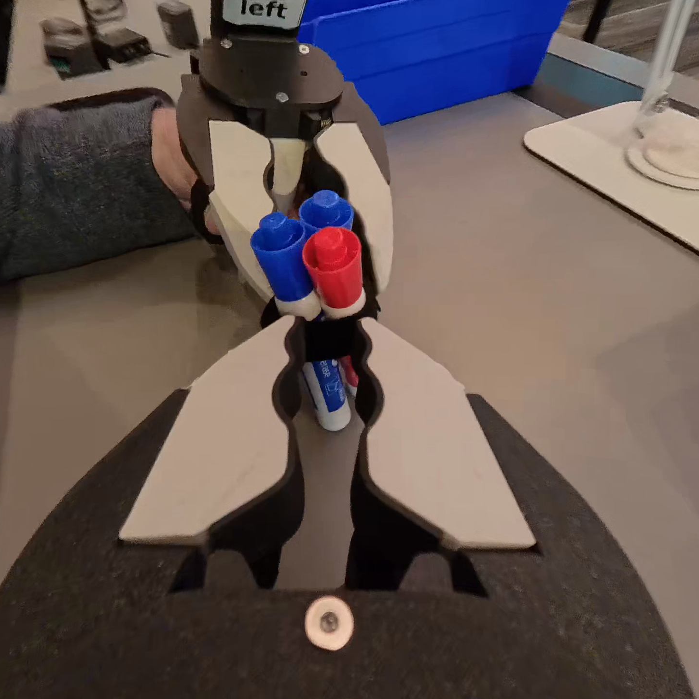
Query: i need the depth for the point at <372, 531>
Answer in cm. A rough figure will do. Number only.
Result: 7
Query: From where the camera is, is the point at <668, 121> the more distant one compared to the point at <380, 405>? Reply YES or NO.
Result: YES
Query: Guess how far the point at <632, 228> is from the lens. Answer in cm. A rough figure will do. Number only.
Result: 31
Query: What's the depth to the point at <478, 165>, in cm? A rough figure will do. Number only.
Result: 37
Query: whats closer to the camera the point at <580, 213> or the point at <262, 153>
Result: point at <262, 153>
